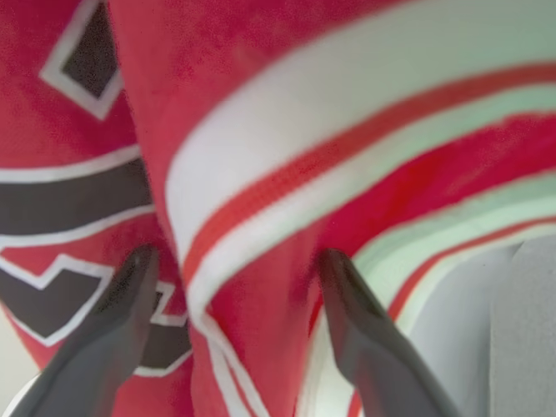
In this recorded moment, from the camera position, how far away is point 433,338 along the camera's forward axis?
605 mm

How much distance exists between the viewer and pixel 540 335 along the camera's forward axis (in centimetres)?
36.4

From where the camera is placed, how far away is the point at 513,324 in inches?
16.76

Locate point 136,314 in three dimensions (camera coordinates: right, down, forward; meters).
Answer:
(-0.029, 0.022, 0.081)

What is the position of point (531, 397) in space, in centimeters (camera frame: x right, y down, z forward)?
(21.2, 15.8, 34.3)

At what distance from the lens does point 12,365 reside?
22.31 inches

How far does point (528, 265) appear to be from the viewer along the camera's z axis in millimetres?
437

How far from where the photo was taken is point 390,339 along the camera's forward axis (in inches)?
3.06

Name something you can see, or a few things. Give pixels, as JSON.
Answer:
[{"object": "jersey", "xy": [294, 67]}]

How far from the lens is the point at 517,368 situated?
1.265ft

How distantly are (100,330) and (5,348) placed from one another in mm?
674

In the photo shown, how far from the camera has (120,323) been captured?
0.076m

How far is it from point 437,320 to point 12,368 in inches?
25.46
